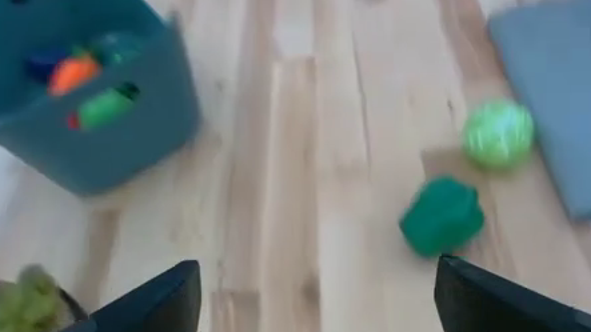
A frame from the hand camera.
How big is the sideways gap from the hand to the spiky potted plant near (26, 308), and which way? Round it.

16 centimetres to the left, more or less.

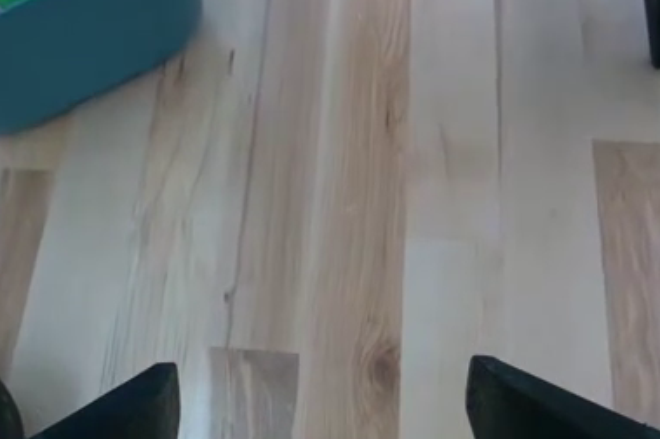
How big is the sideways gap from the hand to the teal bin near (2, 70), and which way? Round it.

13 centimetres to the left, more or less.

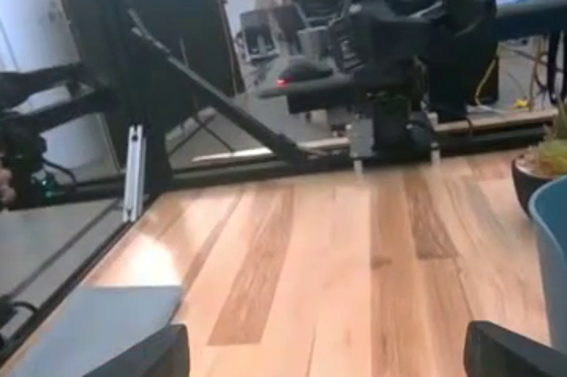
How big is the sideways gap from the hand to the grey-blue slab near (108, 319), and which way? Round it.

16 centimetres to the left, more or less.

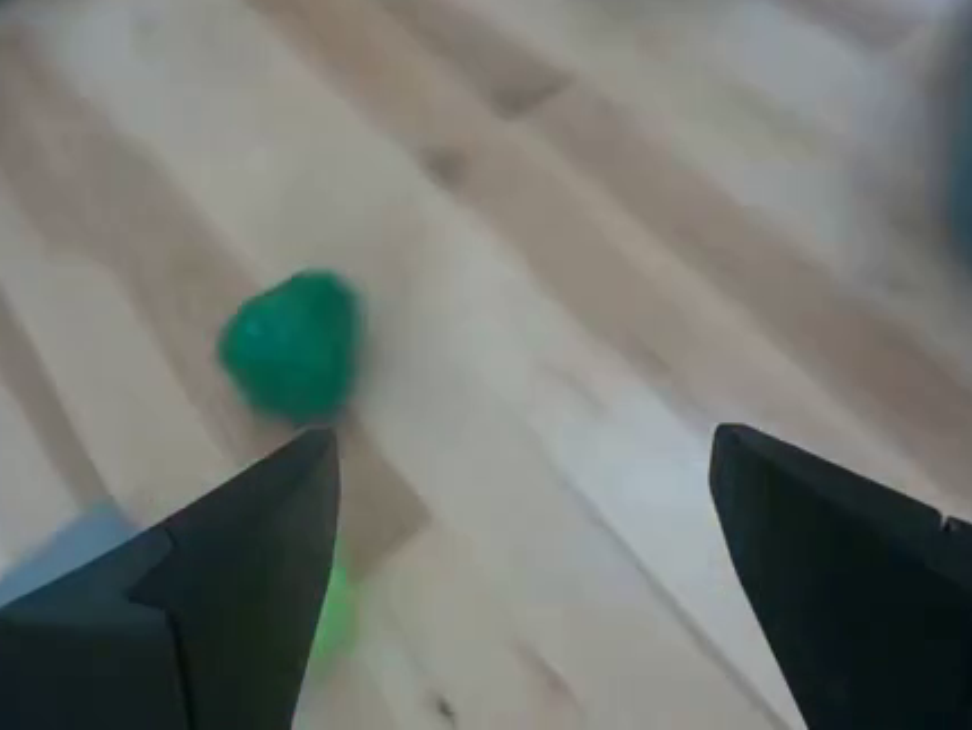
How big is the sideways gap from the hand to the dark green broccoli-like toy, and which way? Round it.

7 centimetres to the left, more or less.

